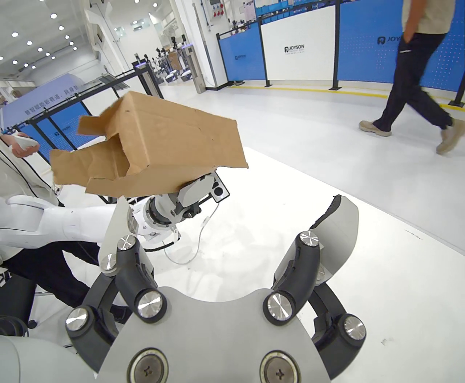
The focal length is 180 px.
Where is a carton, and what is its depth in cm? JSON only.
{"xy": [163, 142], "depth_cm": 16.6}
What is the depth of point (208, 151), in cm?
20.2
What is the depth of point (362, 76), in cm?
204.2
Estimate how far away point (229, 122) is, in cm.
24.4
